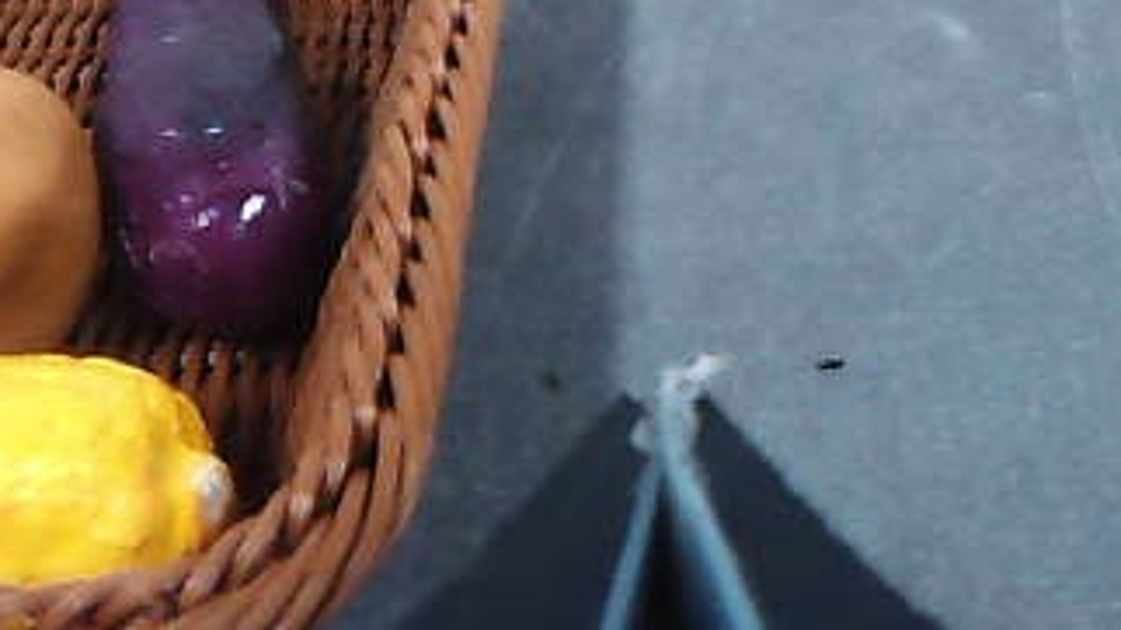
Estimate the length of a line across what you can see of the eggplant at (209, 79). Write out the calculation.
True span ≈ 3.5 cm
Edge pixels: (99, 95), (296, 68)
Apparent span = √((296 − 99)² + (95 − 68)²) = 199 px
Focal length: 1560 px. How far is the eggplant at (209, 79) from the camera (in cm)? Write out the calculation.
Depth = focal length × true span ÷ apparent span = 1560 × 3.5 ÷ 199 = 27.4 cm
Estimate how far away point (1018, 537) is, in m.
0.261
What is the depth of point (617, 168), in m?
0.343
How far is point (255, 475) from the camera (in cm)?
25.6
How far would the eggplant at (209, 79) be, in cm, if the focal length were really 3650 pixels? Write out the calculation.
Depth = focal length × true span ÷ apparent span = 3650 × 3.5 ÷ 199 = 64.2 cm
